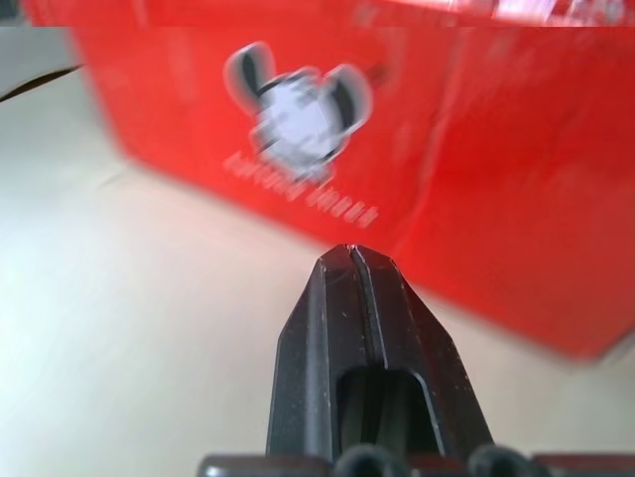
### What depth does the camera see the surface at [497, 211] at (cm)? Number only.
10.6

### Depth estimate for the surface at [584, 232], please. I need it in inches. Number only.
3.8

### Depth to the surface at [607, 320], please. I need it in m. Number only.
0.109

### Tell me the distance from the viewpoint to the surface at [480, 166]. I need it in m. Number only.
0.099

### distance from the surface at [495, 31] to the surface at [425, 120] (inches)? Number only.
1.1

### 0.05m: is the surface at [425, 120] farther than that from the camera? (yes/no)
yes

